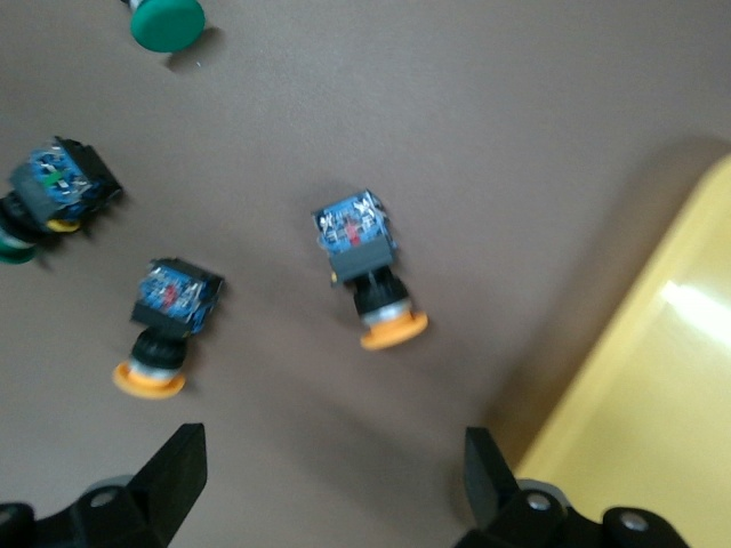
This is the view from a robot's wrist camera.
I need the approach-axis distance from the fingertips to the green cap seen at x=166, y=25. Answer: approximately 87 mm
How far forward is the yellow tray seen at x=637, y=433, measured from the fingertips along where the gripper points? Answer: approximately 86 mm
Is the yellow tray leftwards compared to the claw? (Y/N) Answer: N
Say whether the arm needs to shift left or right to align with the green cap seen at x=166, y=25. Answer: left
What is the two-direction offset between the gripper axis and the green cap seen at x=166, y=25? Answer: left by 94 mm, up by 182 mm
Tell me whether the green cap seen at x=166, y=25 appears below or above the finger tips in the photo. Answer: above
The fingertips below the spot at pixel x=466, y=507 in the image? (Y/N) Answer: N
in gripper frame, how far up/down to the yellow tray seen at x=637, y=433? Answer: down by 43 mm
